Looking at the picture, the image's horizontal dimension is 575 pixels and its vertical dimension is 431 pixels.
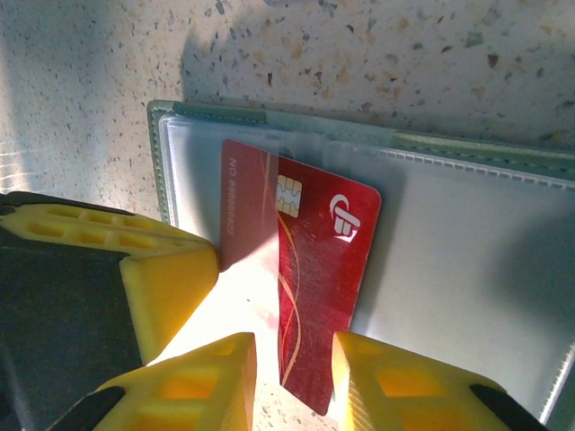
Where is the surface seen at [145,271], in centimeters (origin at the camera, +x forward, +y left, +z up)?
(9.6, 3.9, -1.4)

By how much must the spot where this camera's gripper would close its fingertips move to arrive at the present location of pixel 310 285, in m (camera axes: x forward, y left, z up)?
(0.013, -0.005, 0.014)

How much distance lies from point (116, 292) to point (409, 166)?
8.1 cm

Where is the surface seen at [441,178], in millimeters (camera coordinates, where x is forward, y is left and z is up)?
(74, -32, 9)

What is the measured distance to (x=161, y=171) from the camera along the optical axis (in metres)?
0.14

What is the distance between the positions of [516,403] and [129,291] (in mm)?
89

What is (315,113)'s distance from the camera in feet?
0.32

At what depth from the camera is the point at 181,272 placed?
0.11 meters

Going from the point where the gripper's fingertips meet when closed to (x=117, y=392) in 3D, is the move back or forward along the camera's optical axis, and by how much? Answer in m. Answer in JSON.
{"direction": "back", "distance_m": 0.031}

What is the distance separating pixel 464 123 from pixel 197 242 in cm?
9.0

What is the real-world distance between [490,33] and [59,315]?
0.384ft

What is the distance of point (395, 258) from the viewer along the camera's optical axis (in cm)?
8.7

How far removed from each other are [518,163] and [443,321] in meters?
0.04

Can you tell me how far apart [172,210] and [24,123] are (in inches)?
8.29

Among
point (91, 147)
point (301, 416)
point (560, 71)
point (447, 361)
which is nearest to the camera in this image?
point (560, 71)

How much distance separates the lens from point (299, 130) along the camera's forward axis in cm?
9.7

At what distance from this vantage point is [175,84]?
13.5 centimetres

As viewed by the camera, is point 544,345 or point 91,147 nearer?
point 544,345

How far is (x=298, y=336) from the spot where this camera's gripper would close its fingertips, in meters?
0.02

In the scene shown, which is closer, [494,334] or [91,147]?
[494,334]

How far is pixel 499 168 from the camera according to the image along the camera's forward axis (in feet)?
0.23

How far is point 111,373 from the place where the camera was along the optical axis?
0.325 ft

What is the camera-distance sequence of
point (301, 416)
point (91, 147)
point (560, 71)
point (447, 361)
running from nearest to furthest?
point (560, 71) → point (447, 361) → point (301, 416) → point (91, 147)

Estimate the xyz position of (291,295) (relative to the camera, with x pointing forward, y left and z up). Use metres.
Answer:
(0.112, -0.001, -0.024)

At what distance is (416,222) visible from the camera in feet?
0.26

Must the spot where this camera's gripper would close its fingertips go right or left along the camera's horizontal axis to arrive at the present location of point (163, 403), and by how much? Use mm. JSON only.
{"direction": "left", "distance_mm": 22}

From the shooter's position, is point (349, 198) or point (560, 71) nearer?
point (560, 71)
